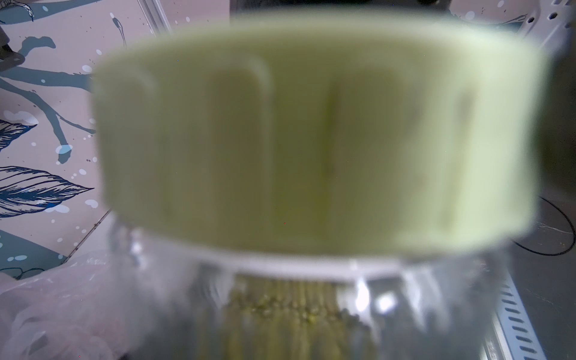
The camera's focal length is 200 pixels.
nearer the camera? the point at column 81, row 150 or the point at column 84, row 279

The point at column 84, row 279

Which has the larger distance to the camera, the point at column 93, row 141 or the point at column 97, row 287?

The point at column 93, row 141

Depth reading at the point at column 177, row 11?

606 millimeters

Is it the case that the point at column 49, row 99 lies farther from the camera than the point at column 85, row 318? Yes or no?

Yes

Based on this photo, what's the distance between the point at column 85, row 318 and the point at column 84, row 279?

26 millimeters

